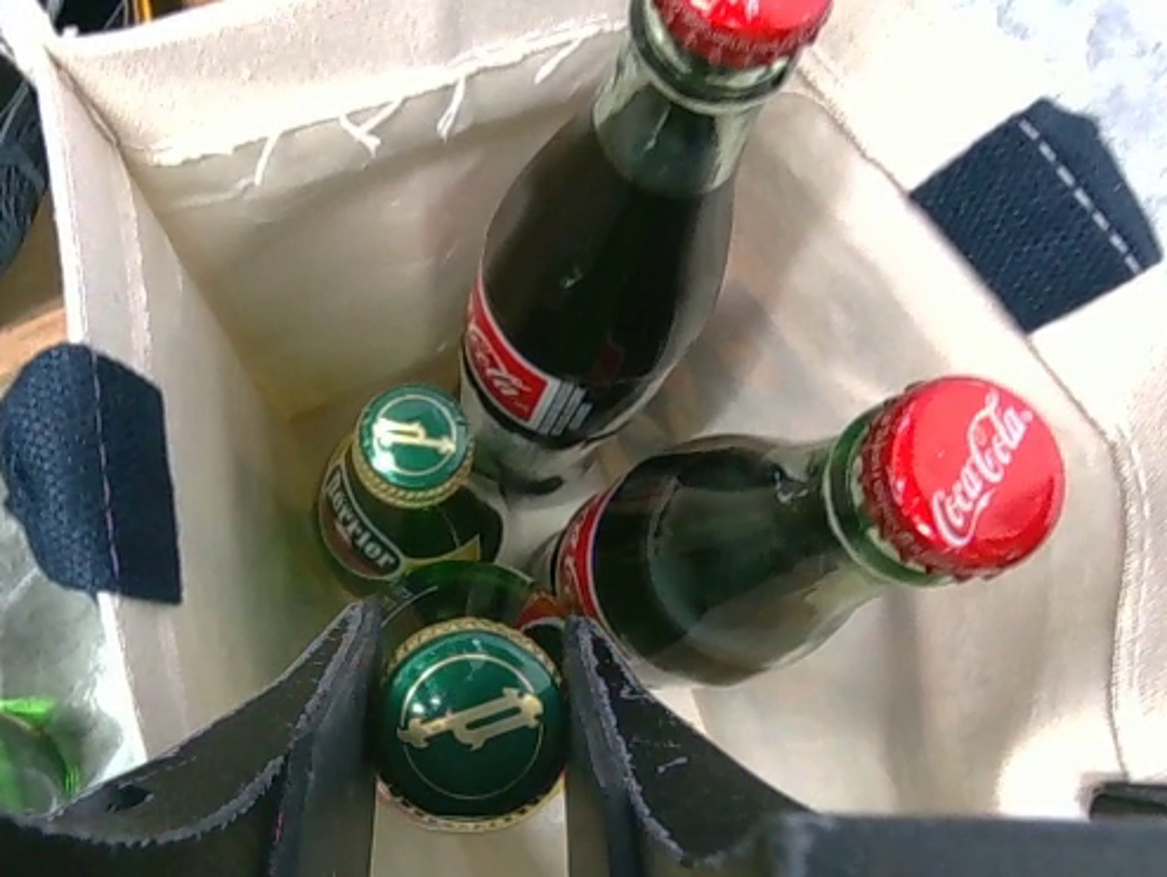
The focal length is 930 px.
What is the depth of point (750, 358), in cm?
27.8
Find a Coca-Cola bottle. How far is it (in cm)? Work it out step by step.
Position in the image: (603, 261)
Opposite edges: (528, 166), (726, 243)
Apparent span = sqrt((726 - 528)**2 + (243 - 166)**2) = 212 px
Real span ~ 4.7 cm
Distance from the camera = focal length * real span / apparent span = 930 * 4.7 / 212 = 20.6 cm
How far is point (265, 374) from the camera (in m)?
0.30
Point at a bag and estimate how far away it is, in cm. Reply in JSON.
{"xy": [282, 164], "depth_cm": 18.4}
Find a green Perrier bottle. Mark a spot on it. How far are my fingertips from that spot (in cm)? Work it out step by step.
Where the fingertips would meet: at (482, 636), depth ~ 14.9 cm
Green Perrier bottle: at (466, 715), depth ~ 10.0 cm
Forward = object depth - fingertip depth = 10.0 - 14.9 = -4.9 cm
Right of the fingertips ~ 0.0 cm
Down from the fingertips ~ 0.3 cm
Total distance = sqrt(forward**2 + right**2 + down**2) = sqrt((-4.9)**2 + 0.0**2 + 0.3**2) = 4.9 cm
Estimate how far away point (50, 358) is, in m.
0.13
